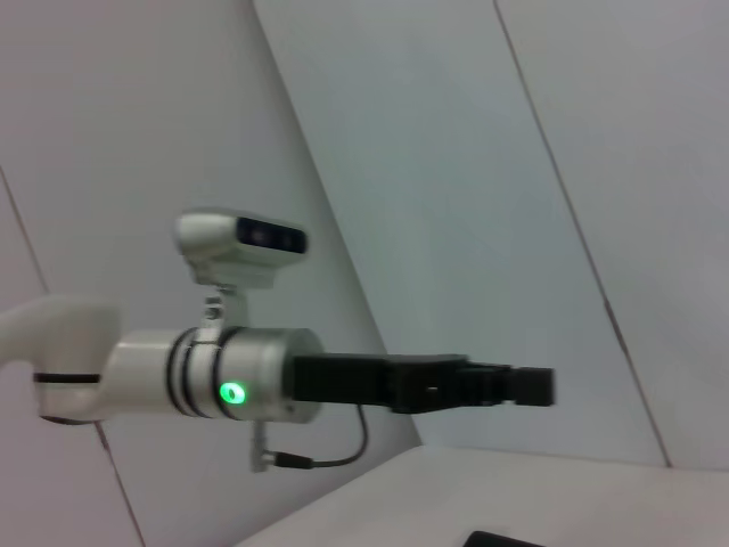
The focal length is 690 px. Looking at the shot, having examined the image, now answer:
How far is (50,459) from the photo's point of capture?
0.722 m

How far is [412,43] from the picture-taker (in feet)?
2.399

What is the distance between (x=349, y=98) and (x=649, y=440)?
1.638 feet

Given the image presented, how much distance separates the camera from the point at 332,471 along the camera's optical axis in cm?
86.3

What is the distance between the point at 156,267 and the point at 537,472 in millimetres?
475

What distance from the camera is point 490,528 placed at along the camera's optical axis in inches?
24.07

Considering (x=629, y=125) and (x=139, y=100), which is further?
(x=139, y=100)

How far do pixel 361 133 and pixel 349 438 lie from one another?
380 mm

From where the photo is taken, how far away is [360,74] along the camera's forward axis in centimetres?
80.4

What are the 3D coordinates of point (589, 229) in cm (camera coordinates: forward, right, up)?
(63.1, 19.8, 4.2)

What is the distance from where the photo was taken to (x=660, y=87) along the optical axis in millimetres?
549

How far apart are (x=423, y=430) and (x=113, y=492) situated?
1.242ft

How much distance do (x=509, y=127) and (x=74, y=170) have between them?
47.2 cm

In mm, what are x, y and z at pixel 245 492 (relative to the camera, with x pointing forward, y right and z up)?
(808, -147, -253)

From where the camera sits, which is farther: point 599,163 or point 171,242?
point 171,242

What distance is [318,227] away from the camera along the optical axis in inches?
35.10

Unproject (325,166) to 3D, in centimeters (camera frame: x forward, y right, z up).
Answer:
(90.3, -6.2, 14.2)

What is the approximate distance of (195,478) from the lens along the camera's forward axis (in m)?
0.785

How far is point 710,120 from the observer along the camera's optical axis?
0.527 metres

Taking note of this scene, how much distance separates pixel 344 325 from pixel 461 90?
0.342m
